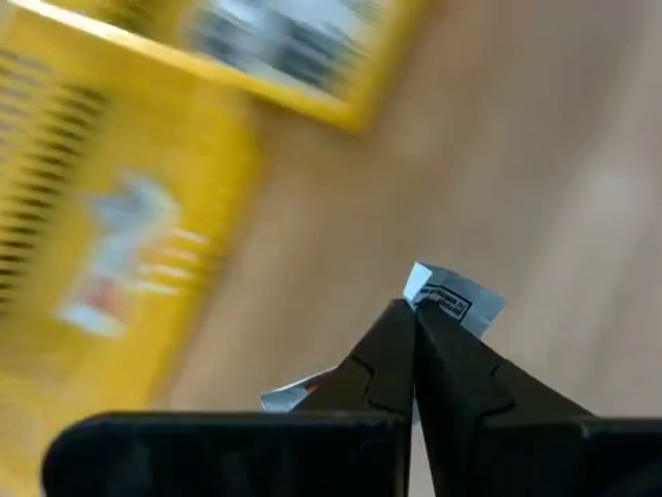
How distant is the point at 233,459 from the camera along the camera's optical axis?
0.04 metres

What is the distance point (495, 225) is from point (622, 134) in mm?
61

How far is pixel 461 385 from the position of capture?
65 mm

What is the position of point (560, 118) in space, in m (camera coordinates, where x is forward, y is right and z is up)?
(0.173, 0.093, 0.053)

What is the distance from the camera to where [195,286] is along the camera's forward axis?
0.20 meters

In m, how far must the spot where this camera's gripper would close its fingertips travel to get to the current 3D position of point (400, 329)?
0.02

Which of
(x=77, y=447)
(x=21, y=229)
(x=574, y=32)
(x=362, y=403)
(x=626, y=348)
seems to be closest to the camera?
(x=77, y=447)

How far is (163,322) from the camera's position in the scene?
0.19 meters

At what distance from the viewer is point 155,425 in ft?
0.12

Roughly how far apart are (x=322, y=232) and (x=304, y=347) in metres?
0.05

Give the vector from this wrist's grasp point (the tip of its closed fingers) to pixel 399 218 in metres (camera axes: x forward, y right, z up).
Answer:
(0.079, 0.008, 0.033)

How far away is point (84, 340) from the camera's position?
0.21m

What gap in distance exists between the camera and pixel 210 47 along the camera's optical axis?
21.0 centimetres

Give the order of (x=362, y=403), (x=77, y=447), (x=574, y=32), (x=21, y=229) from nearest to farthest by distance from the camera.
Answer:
(x=77, y=447) < (x=362, y=403) < (x=574, y=32) < (x=21, y=229)

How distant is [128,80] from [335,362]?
5.84 inches

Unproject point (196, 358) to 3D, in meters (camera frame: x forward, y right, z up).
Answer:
(0.204, -0.059, -0.049)

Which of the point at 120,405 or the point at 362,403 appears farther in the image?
the point at 120,405

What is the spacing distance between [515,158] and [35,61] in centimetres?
20.1

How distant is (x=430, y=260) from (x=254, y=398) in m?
0.10

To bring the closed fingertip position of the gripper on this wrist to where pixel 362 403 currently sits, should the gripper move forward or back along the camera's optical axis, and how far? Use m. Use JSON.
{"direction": "back", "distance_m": 0.048}

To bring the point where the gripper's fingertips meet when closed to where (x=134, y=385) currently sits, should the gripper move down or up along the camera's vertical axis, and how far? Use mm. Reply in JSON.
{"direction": "down", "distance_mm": 38}

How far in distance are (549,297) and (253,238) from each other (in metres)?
0.13

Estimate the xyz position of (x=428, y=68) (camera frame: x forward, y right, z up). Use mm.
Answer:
(193, 43, 79)

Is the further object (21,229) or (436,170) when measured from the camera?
(21,229)

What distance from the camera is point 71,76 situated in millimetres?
208

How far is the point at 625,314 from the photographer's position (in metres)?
0.15

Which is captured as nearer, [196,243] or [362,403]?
[362,403]
